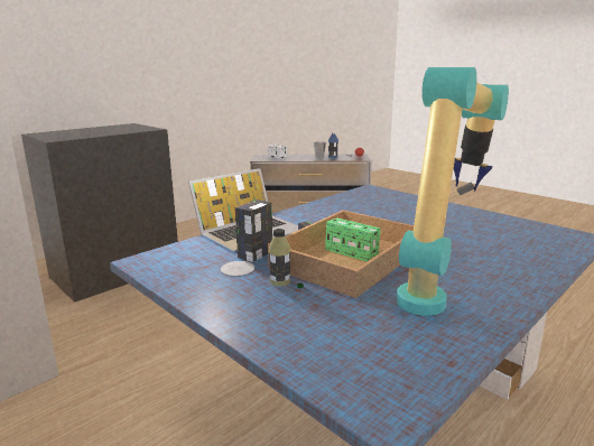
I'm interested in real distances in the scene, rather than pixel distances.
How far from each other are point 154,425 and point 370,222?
1.27 metres

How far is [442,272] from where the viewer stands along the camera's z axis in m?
1.05

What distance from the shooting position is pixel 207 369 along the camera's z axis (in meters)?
2.27

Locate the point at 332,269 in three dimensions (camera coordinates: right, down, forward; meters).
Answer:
(0.092, 0.122, 1.183)

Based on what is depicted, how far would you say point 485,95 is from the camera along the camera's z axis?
1086 mm

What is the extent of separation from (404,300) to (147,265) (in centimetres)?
75.8

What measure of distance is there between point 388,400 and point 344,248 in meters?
0.63

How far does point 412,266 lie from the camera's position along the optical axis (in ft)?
3.51

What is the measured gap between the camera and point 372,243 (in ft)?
4.41

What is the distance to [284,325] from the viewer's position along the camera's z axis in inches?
41.03

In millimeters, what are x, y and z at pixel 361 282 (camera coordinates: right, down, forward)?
(166, 155, 1165)

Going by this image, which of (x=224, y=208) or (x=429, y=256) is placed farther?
(x=224, y=208)

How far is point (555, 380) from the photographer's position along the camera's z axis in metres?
2.17

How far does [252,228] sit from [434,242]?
0.54 meters

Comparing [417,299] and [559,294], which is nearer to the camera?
[417,299]

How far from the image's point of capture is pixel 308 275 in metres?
1.24

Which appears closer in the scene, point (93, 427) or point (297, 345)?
point (297, 345)
